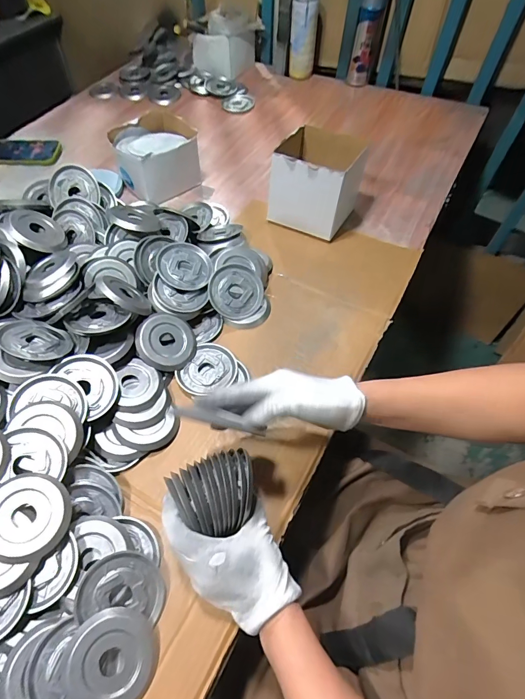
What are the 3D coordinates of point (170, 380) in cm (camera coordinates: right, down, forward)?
(-13.4, 4.5, 52.6)

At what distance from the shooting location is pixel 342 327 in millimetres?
600

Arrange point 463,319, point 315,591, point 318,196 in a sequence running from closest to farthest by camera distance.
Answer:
point 315,591 < point 318,196 < point 463,319

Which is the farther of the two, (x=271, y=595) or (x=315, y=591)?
(x=315, y=591)

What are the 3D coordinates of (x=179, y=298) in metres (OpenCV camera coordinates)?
(-0.127, -0.075, 0.565)

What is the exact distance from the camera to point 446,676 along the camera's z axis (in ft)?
0.752

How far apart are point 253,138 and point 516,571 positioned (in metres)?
1.026

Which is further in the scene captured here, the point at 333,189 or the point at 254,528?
the point at 333,189

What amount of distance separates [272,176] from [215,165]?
0.302m

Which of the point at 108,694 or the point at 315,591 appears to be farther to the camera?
the point at 315,591

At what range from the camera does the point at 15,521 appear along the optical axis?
1.148 feet

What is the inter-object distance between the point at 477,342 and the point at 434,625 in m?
1.442

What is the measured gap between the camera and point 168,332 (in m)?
0.531

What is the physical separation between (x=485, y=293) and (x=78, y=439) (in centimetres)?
139.2

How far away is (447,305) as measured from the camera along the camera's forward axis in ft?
4.524

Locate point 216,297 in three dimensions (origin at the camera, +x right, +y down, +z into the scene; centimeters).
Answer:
(-7.4, -7.9, 58.2)

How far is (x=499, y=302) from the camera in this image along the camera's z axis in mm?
1384

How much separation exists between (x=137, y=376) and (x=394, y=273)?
458 millimetres

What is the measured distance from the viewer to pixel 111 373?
0.467 meters

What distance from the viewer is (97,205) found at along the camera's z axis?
61.7 cm

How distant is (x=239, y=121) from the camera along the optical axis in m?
1.065

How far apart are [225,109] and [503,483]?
1.184 meters

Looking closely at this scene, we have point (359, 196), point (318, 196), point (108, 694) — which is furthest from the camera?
point (359, 196)
